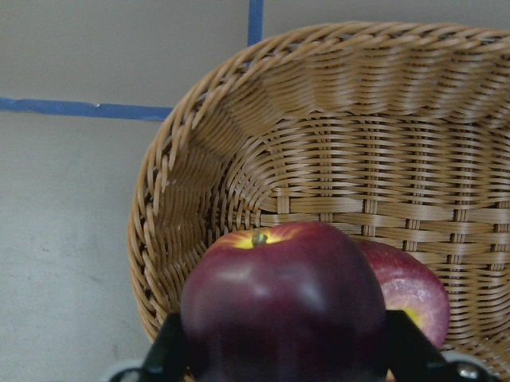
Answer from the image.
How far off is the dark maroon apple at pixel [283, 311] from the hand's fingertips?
0.035 m.
